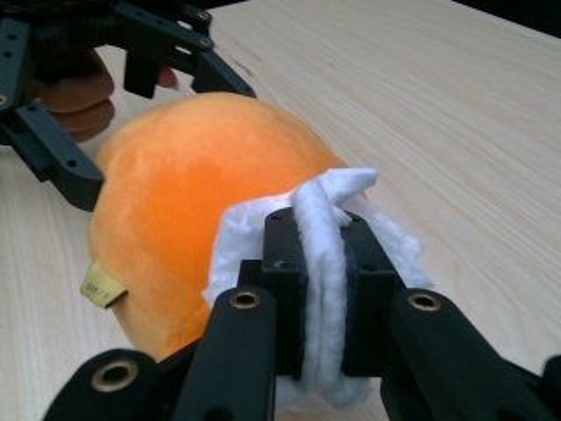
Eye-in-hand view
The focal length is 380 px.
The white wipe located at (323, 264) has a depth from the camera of 0.08 m.
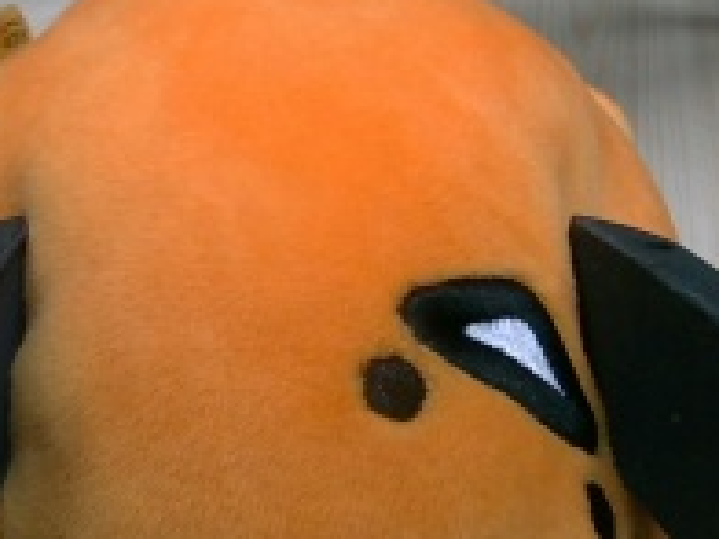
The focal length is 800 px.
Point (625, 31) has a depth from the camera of 0.30 m.
